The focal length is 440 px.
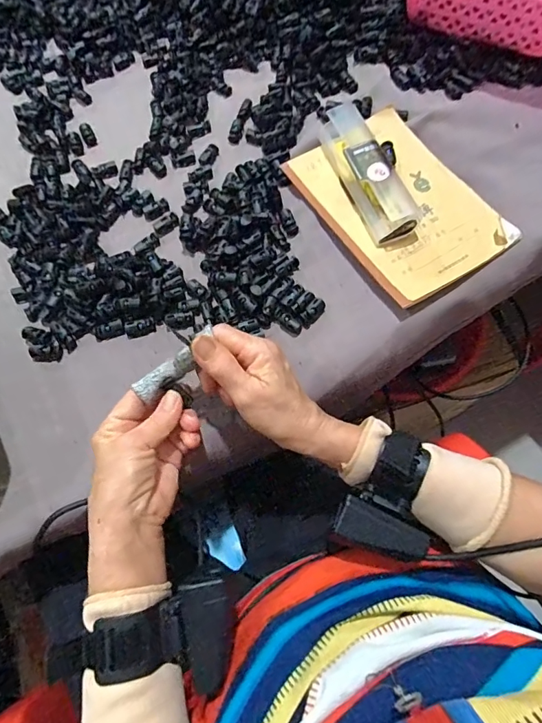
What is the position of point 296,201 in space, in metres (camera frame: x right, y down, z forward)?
(0.026, -0.167, 0.456)

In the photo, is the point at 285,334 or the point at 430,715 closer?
the point at 430,715

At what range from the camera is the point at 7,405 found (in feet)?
1.267

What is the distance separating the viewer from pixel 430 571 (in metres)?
0.337

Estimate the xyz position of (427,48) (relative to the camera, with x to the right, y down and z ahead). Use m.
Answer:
(0.180, -0.359, 0.502)

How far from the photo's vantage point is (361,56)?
513 mm

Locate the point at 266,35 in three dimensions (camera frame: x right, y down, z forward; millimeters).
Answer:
(-6, -403, 540)

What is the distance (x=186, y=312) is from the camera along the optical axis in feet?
1.339

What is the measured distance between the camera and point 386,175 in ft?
1.364

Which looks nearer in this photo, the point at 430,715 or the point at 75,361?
the point at 430,715

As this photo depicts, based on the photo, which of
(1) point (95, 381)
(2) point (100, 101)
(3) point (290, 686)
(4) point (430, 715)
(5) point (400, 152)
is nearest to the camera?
(4) point (430, 715)

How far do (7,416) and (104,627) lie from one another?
0.677ft

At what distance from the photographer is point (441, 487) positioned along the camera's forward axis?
315mm

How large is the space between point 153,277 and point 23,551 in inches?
10.04

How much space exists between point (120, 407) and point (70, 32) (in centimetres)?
51.0

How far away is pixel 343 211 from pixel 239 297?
14.5 cm

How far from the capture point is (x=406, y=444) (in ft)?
1.076

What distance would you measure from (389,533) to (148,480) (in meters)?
0.180

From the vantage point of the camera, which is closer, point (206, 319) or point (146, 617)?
point (146, 617)

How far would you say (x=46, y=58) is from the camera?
549 mm

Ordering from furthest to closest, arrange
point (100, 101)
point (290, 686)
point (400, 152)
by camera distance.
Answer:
1. point (100, 101)
2. point (400, 152)
3. point (290, 686)

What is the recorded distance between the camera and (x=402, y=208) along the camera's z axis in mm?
416

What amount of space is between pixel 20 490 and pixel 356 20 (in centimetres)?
61.0
